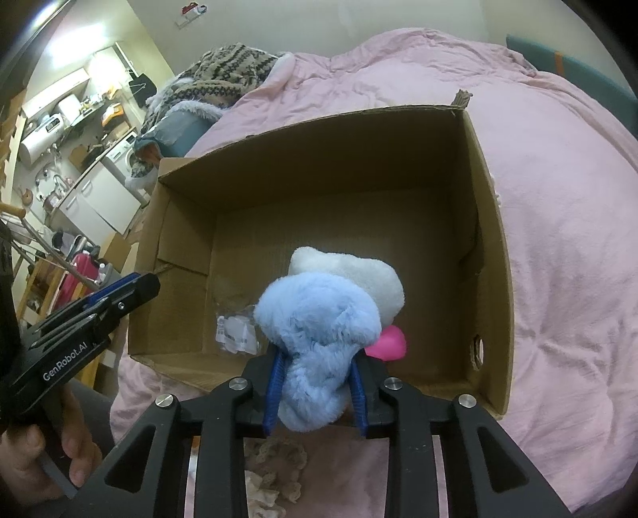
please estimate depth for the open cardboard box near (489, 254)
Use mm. 110 mm
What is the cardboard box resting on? The box is resting on a bed with pale pink bedding.
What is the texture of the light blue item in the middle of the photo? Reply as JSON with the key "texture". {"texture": "fluffy"}
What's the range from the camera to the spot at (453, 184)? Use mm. 172 mm
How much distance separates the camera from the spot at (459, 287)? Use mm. 179 mm
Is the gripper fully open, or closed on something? Closed on something
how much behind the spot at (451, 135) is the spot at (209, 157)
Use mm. 48 mm
